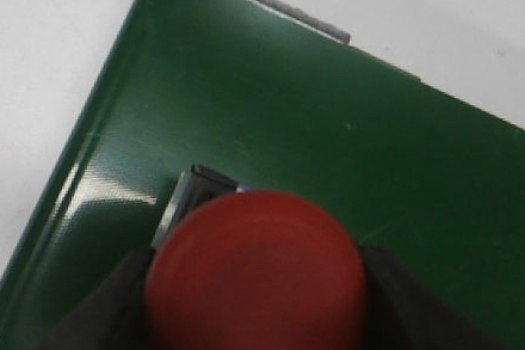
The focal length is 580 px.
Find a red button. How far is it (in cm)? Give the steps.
Position in the image: (254, 298)
Edge pixels: (146, 305), (364, 305)
Span in pixels = 364 - 146 = 218 px
Actual span ≈ 3.8 cm
Depth = focal length × actual span / span in pixels = 580 × 3.8 / 218 = 10.1 cm
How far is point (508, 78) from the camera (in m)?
0.318
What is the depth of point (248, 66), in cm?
21.5
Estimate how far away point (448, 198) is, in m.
0.226
